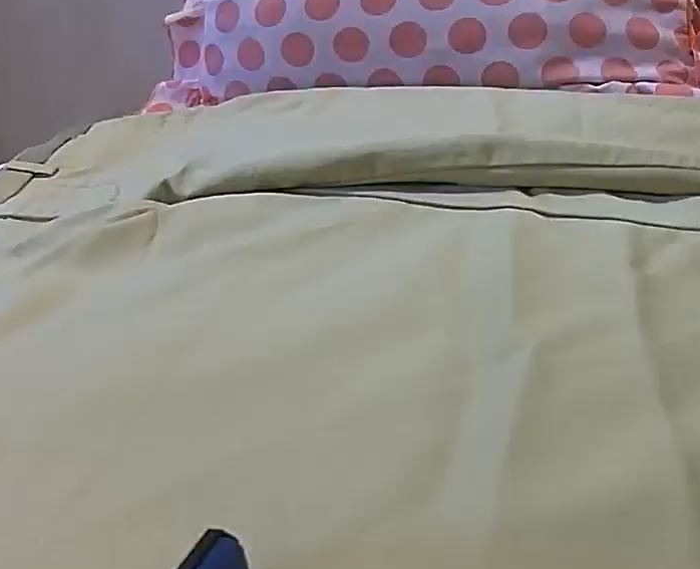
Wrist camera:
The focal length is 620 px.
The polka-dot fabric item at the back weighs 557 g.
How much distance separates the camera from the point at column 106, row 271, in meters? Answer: 0.259
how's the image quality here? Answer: Somewhat soft, low detail
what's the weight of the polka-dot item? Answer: It weighs 557 g.
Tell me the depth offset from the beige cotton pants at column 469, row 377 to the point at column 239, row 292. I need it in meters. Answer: 0.060
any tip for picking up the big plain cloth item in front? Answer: Pinch a raised fold or edge and lift slowly so it doesn't bunch up.
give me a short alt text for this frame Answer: Close-up of pale beige fabric with folds and seams, with pink polka-dot fabric behind it.
